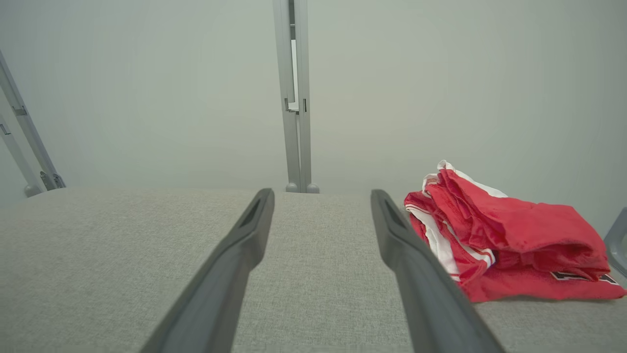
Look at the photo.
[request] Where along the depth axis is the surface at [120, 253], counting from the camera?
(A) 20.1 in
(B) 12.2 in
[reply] B
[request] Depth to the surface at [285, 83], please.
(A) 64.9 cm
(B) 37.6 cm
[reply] A
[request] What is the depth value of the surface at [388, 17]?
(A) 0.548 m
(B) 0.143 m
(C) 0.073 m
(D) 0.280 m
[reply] A
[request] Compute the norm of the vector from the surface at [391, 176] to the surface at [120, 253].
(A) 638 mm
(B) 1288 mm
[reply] A
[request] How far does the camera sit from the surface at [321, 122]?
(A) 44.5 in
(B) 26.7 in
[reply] B
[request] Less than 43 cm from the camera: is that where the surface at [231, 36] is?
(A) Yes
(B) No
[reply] B
